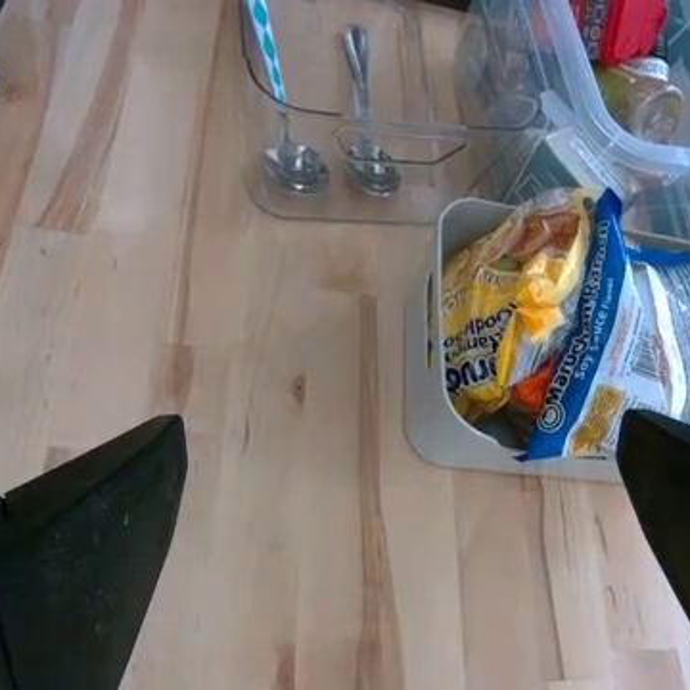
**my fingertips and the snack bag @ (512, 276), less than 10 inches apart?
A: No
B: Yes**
B

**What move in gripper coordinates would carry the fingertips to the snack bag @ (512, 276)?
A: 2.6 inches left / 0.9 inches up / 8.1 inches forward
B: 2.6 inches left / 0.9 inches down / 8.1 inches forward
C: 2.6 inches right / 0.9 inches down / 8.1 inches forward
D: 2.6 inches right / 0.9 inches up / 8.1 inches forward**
C

